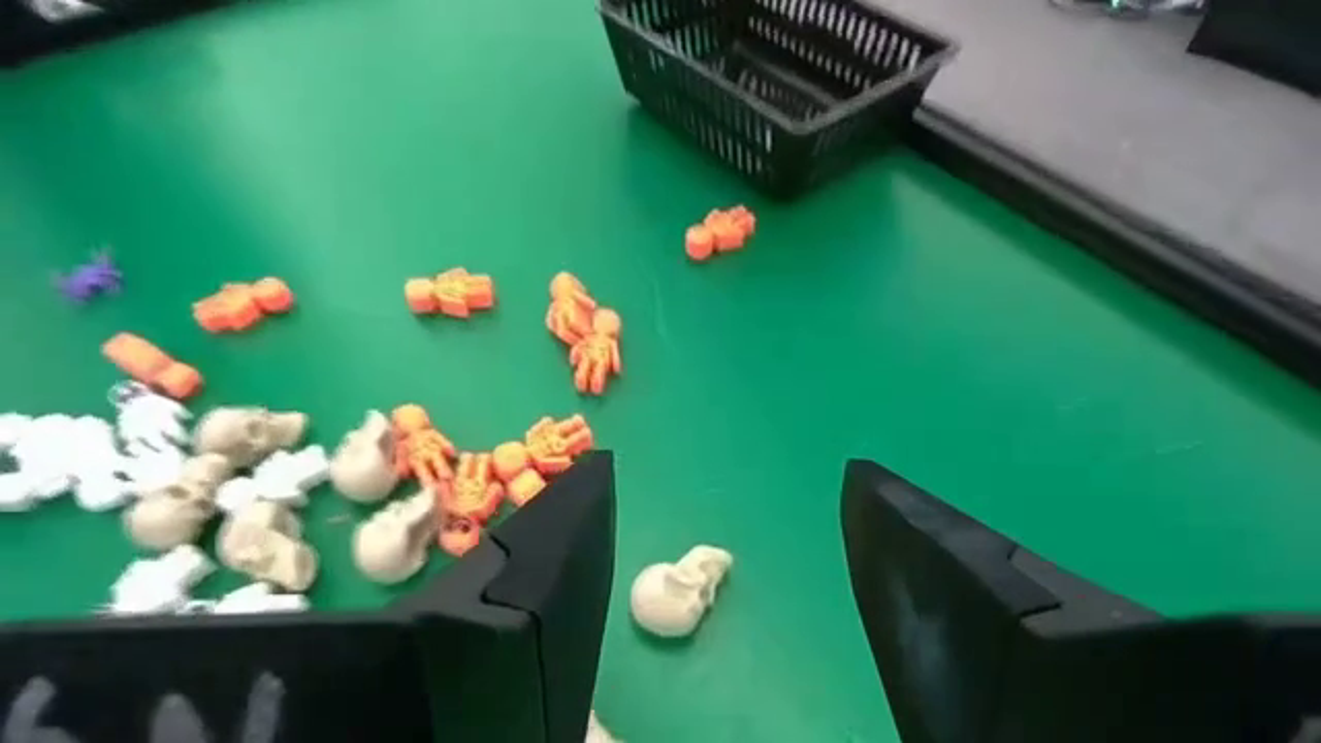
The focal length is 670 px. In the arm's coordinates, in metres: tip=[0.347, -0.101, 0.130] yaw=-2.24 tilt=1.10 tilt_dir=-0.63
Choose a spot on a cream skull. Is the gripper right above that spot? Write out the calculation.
Cream skull: at (678, 589)
Going straight down, the gripper lands at: (728, 688)
Error right in the image ≈ -0.013 m
Error up in the image ≈ 0.024 m
Image right, in the arm's axes = (cos(yaw), sin(yaw)) = (cos(-2.24), sin(-2.24)) = (-0.620, -0.784)
Image up, in the arm's axes = (-sin(yaw), cos(yaw)) = (0.784, -0.620)
Move = error right × image right + error up × image up = -0.013 × (-0.620, -0.784) + 0.024 × (0.784, -0.620) = (0.027, -0.005) m
New position = tip + move = (0.347, -0.101) + (0.027, -0.005) = (0.374, -0.106) m
Length of the move = √(0.027² + (-0.005)²) = 0.027 m
Lined up (within 0.02 m)? 0.027 ≥ 0.02, so no
